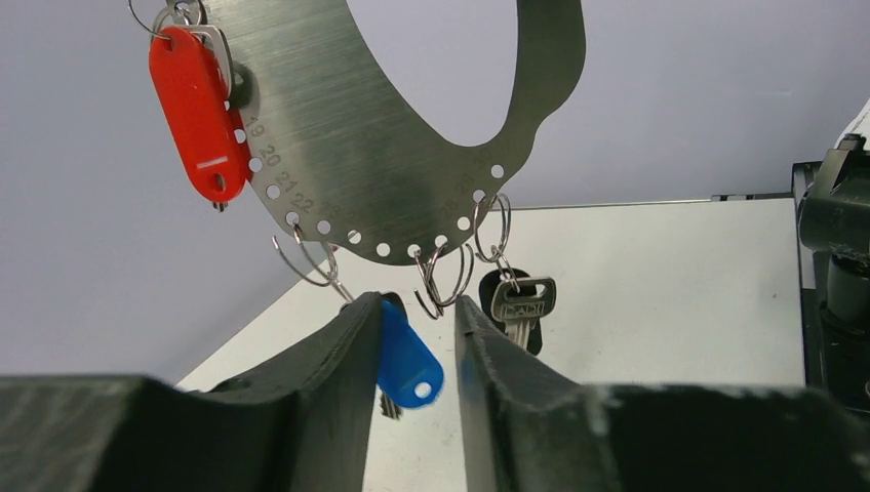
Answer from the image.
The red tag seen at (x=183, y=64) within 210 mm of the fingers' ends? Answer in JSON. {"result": true}
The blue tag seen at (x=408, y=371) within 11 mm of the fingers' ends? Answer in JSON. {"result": false}
